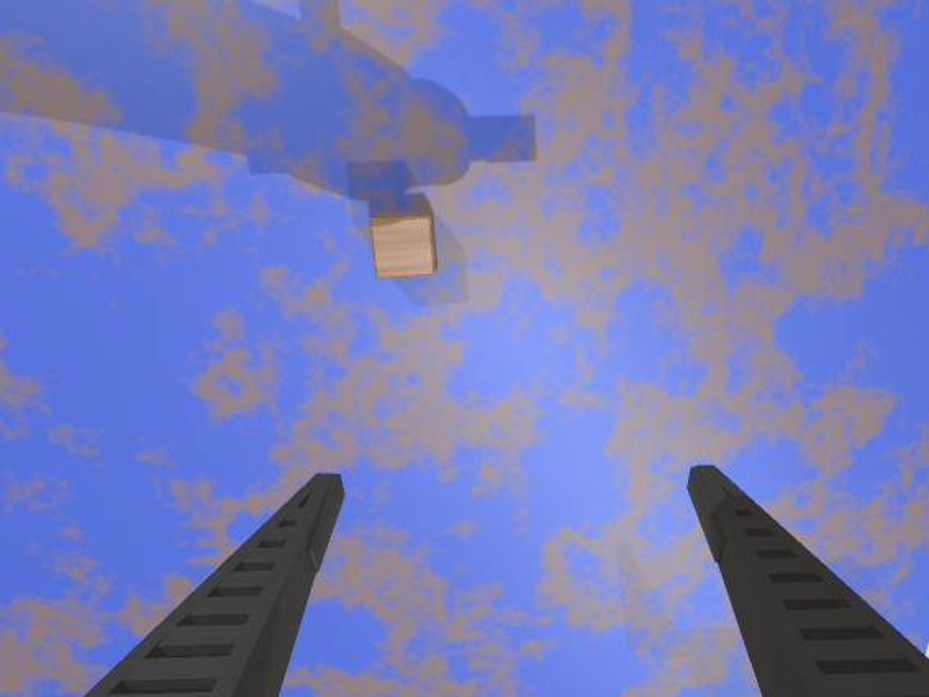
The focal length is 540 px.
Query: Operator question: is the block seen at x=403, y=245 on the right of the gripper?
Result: No
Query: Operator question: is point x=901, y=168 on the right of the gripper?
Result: Yes
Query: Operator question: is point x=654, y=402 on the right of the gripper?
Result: Yes
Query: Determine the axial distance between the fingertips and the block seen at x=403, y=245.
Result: 6.8 inches
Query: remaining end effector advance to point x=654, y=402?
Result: 7.6 inches
